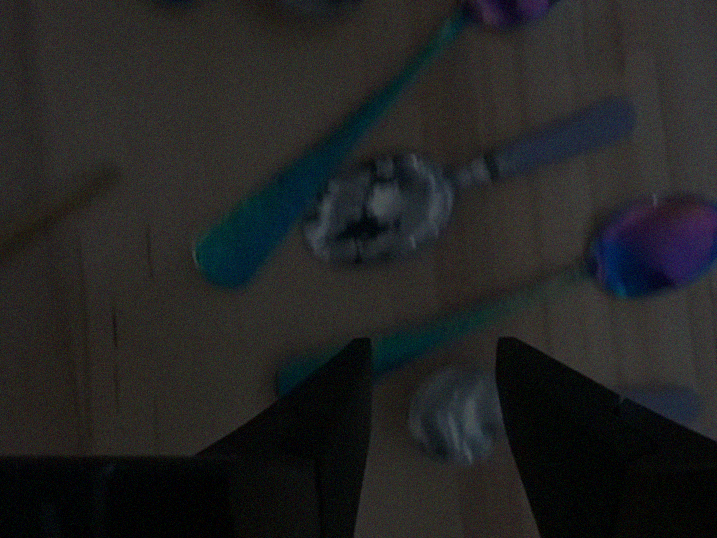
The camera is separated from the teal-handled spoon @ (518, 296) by 7.4 inches.
